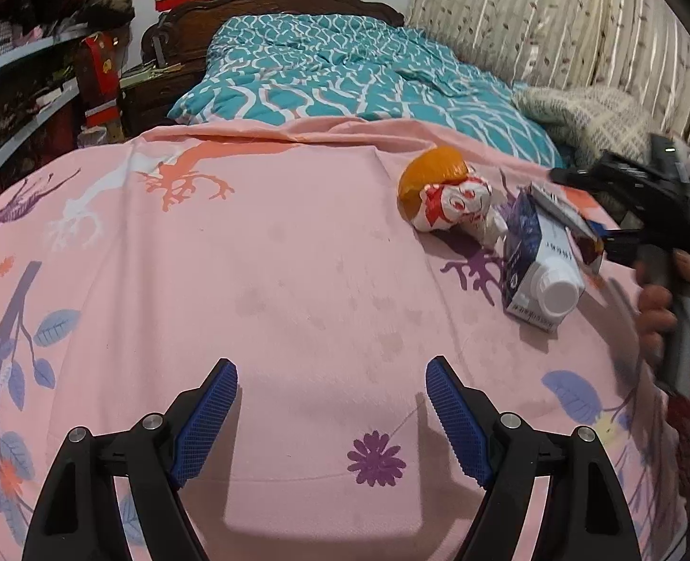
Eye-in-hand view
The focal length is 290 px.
1. Going by depth from the camera, is the spot at pixel (537, 485) the nearer one relative to the spot at pixel (489, 325)?
yes
2. Tell me the distance between the camera and the spot at pixel (313, 207).
0.227 m
3. Taking depth into account, what's the distance between the spot at pixel (390, 279) and the spot at pixel (356, 160)?
0.169 m
4. How far is the spot at pixel (482, 193) from where the picture was taken?
0.183 m
5. Which is closer to where the photo was taken from, the spot at pixel (332, 60) or the spot at pixel (356, 160)?
the spot at pixel (356, 160)
6. distance camera the spot at pixel (390, 279)
0.185 m
7. Length of the straight line joining the spot at pixel (489, 325) and the spot at pixel (313, 207)?
0.157 m
